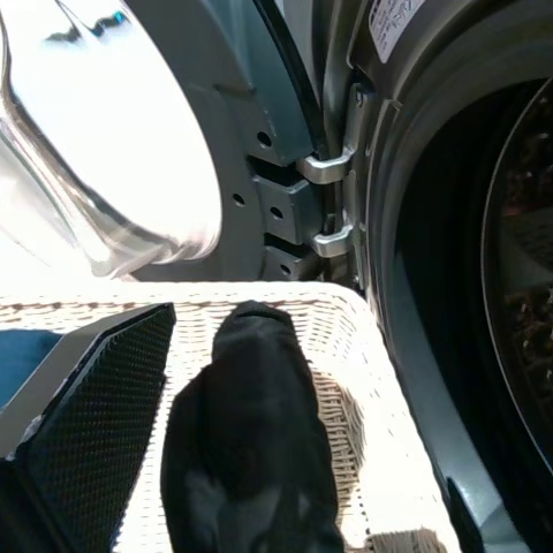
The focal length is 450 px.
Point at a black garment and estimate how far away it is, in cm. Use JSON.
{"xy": [249, 425], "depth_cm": 27.7}
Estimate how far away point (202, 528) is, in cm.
26.0
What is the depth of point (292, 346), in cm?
33.0
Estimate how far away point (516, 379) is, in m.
0.332
